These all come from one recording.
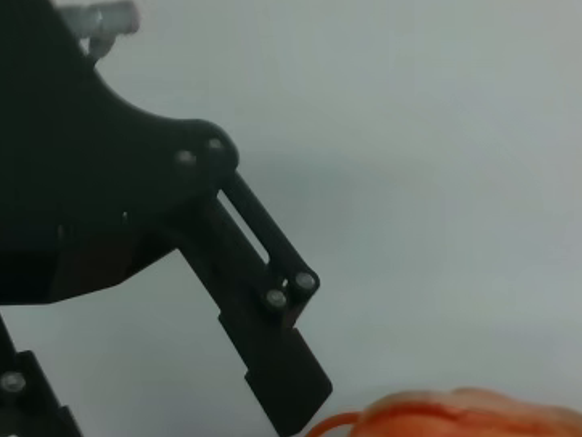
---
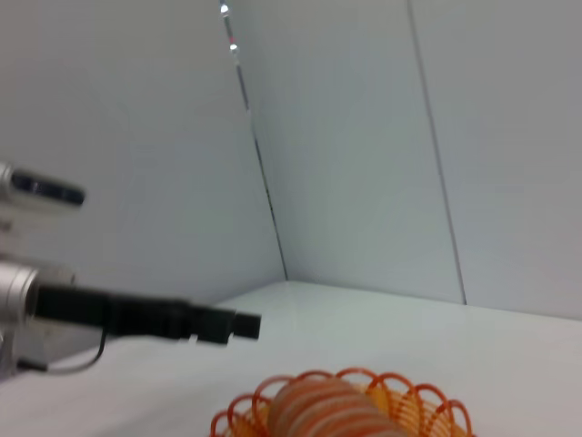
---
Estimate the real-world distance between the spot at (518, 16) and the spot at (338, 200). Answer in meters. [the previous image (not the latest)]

0.130 m

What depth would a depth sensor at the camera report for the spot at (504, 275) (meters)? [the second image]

0.626 m

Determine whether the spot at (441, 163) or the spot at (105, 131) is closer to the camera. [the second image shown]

The spot at (441, 163)

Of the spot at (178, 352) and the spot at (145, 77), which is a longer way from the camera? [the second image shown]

The spot at (145, 77)

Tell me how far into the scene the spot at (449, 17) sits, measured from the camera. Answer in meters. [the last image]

0.597 m

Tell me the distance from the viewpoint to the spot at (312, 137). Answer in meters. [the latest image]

0.866 m

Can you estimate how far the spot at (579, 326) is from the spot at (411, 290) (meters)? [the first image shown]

0.058 m

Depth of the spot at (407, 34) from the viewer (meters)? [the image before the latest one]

0.435 m

